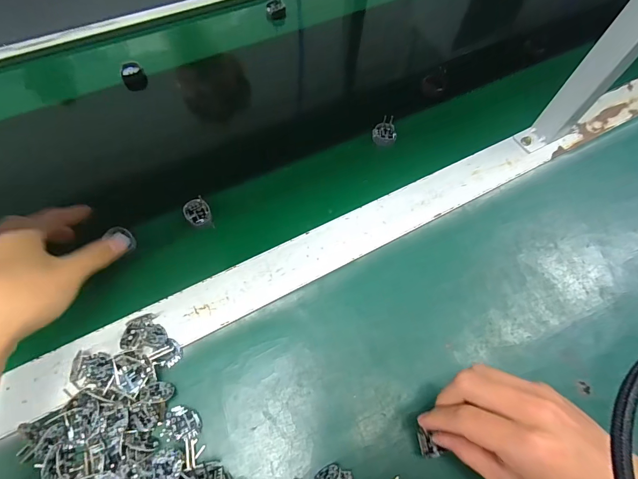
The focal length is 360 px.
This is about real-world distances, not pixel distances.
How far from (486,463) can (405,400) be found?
0.08 metres

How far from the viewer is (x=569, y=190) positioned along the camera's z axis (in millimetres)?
418

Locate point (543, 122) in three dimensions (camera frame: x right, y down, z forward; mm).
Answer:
(271, -142, 441)

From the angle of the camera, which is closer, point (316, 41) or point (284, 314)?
point (284, 314)

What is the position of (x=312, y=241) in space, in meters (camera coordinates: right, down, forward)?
(-0.007, 0.002, 0.373)

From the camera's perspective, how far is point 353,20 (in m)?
0.72

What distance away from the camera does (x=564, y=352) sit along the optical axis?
0.33m

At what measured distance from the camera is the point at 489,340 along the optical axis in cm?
33.6

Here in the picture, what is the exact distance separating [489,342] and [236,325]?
233mm

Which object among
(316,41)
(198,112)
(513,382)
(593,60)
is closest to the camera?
(513,382)

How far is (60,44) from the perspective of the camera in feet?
1.66

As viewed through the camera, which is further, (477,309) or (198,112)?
(198,112)

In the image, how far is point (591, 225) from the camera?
400 millimetres

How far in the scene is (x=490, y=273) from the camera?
0.37 meters

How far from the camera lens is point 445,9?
92.5cm

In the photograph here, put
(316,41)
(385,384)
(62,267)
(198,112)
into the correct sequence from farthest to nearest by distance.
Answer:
(198,112) > (316,41) > (385,384) > (62,267)

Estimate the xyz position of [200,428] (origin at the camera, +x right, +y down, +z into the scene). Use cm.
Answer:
(-9.6, 15.4, 29.6)

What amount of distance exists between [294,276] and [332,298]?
0.04m

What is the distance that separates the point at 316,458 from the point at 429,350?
132 millimetres

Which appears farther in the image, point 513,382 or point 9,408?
point 9,408

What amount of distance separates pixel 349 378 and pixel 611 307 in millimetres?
268

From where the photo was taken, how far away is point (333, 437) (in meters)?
0.30

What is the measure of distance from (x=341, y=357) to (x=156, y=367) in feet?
0.52
